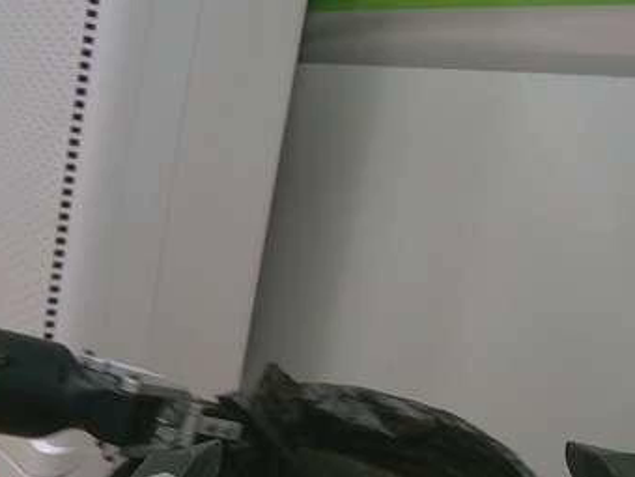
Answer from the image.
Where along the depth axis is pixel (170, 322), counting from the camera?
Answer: 93.3 centimetres.
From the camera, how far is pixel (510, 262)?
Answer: 96.3 centimetres.
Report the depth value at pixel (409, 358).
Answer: 107.3 centimetres.
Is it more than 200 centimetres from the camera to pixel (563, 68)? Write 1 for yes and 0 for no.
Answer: 0
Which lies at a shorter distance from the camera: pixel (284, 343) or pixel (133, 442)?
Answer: Pixel (133, 442).
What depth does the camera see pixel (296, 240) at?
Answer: 126.4 centimetres.
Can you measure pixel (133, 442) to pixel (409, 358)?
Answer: 74.2 centimetres.
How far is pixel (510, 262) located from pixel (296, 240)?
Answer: 42.2 centimetres.
